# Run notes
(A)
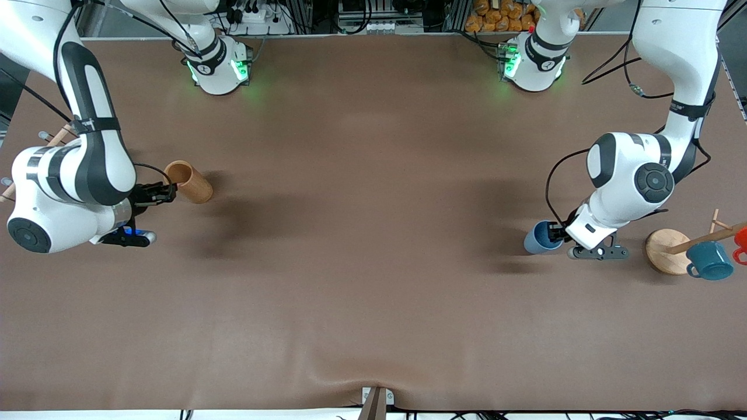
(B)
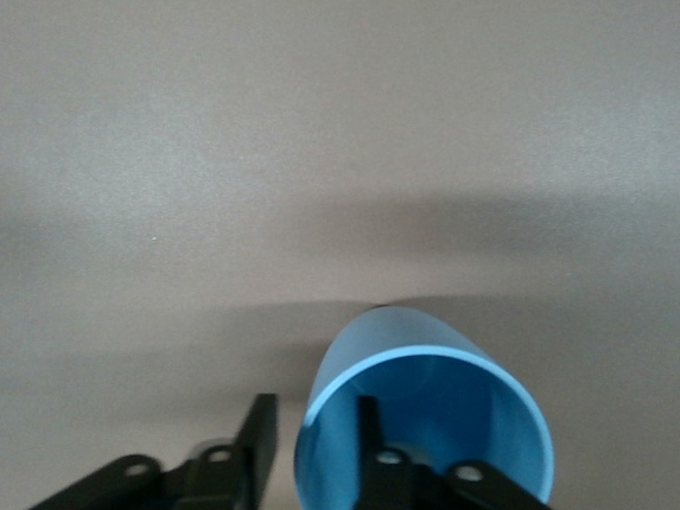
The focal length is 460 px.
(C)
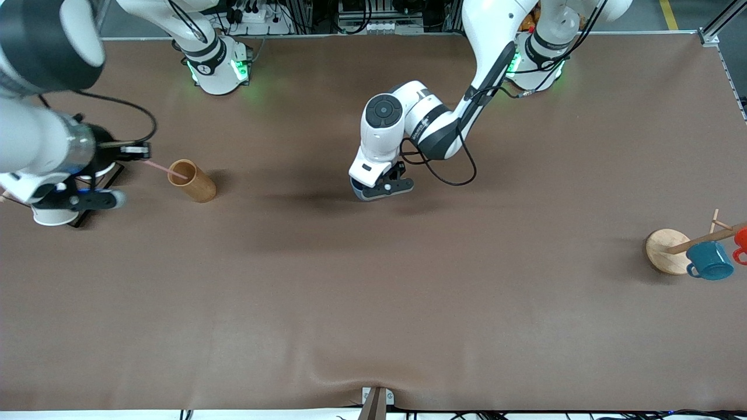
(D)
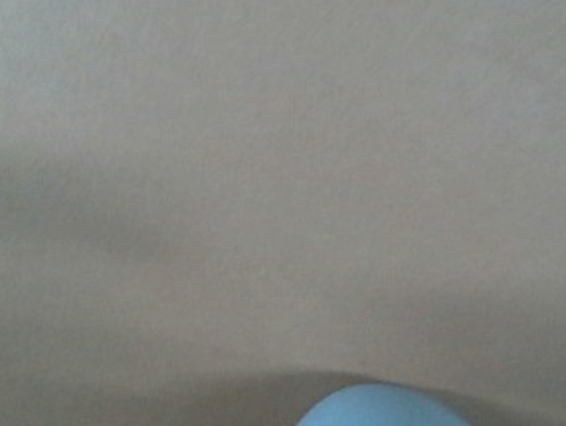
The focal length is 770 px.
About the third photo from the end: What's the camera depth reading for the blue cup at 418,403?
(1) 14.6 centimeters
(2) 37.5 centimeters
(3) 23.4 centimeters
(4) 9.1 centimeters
(3)
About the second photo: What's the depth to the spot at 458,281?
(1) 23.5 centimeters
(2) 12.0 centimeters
(1)
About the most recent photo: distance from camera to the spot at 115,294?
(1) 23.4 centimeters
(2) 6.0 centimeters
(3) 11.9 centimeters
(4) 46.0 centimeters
(1)
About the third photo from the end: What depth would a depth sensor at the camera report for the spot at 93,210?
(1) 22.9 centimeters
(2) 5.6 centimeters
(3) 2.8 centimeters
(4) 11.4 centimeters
(1)
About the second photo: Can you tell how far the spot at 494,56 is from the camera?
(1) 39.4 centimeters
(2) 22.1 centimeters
(2)
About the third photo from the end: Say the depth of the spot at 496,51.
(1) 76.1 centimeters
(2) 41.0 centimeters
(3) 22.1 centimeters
(3)
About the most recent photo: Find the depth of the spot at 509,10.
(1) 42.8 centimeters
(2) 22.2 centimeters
(2)
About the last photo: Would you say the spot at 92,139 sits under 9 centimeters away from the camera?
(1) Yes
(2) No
(2)
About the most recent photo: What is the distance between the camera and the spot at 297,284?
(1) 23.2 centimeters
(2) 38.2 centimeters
(1)
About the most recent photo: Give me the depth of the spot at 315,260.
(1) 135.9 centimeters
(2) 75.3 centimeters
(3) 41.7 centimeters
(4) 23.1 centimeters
(4)
